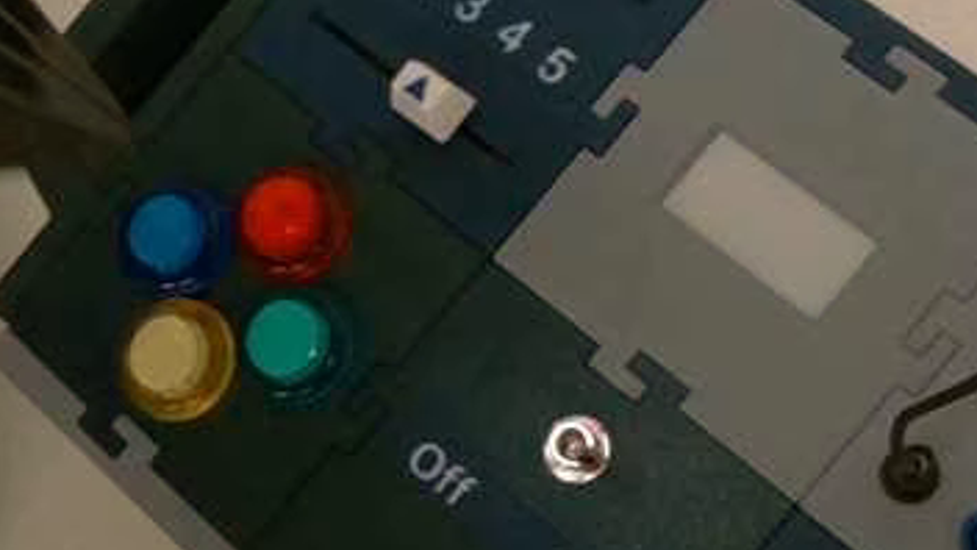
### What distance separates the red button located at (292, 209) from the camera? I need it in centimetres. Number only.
30.6

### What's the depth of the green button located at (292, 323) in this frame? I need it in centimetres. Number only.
30.2

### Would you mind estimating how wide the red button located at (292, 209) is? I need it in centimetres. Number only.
2.7

